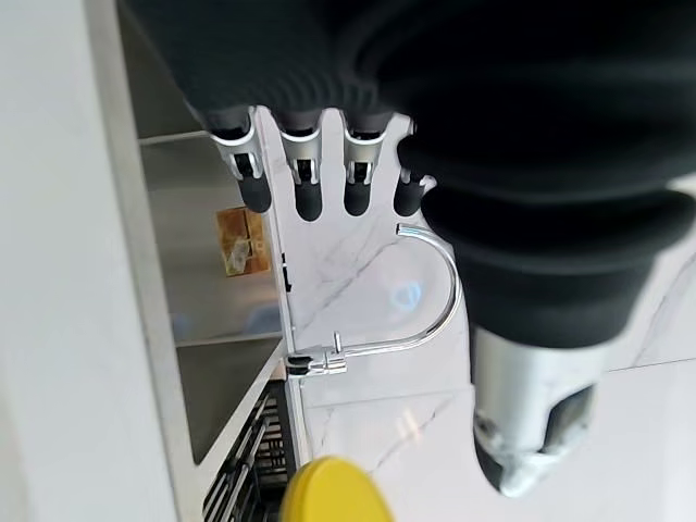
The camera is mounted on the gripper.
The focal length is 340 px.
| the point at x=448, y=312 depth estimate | 60.1 centimetres |
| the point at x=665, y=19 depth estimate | 3.6 centimetres |
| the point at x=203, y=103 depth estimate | 6.8 centimetres |
